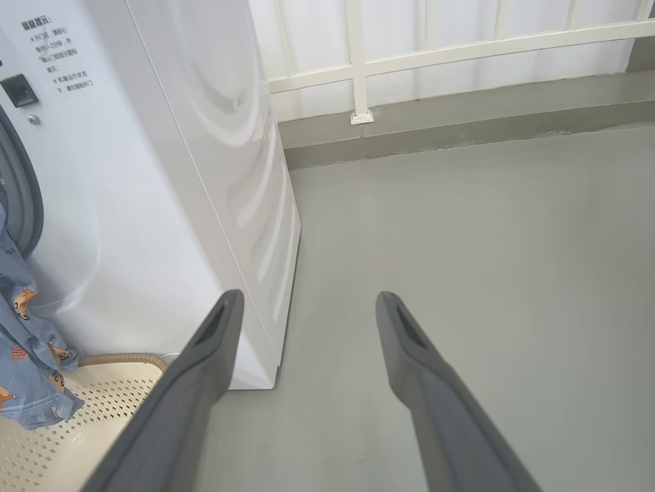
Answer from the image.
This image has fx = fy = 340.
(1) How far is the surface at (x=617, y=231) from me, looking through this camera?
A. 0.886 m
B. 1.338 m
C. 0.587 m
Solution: C
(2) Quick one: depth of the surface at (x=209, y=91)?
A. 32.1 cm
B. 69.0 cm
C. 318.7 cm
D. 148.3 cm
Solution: A
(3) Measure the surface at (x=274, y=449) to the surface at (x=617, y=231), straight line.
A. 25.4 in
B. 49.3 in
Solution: A
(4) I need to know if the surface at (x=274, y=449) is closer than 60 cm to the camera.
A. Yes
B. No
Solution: A
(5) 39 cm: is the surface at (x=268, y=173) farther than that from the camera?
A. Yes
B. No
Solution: A
